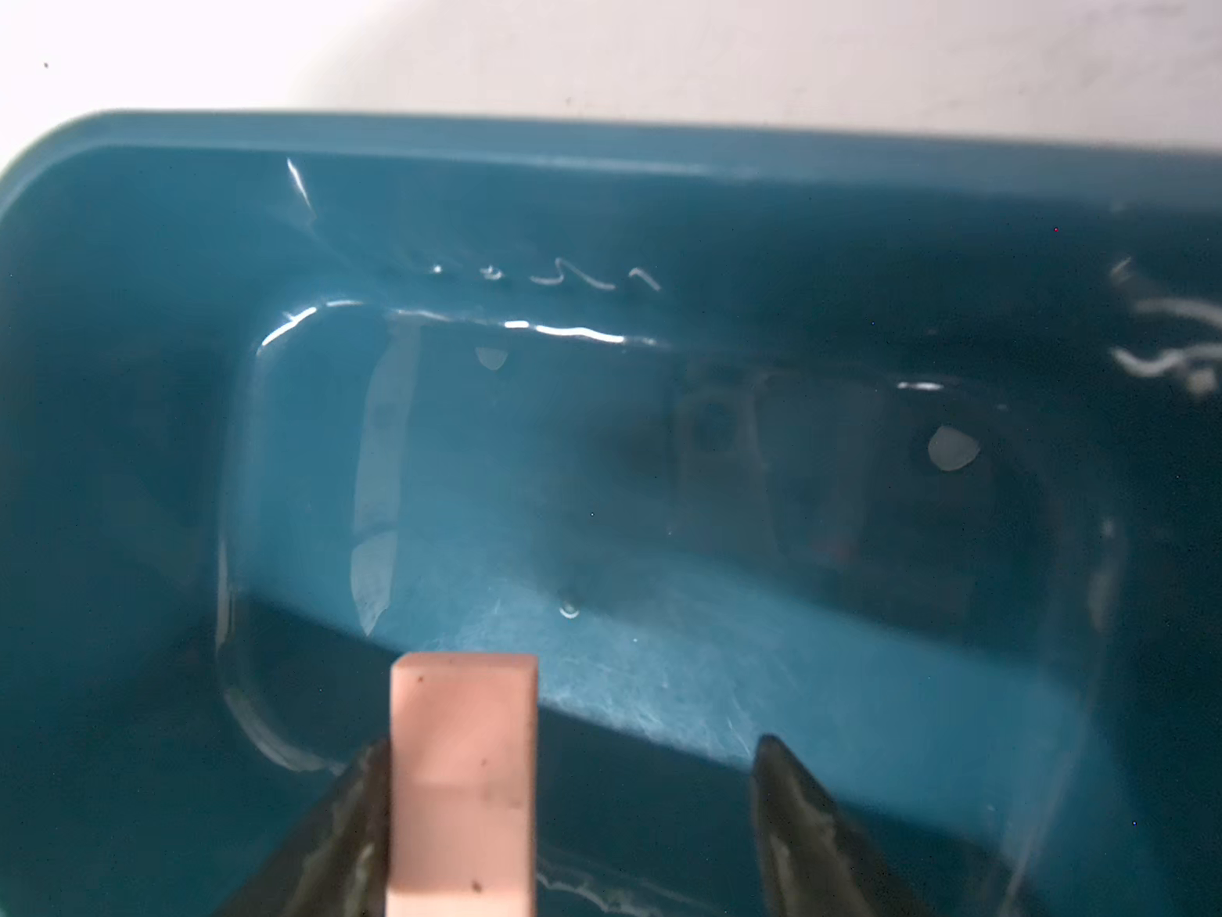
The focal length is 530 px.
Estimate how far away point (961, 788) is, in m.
0.115
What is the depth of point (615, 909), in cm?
13.5
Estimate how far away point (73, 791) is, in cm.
12.8
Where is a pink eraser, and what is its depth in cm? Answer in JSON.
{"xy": [460, 695], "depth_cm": 8.5}
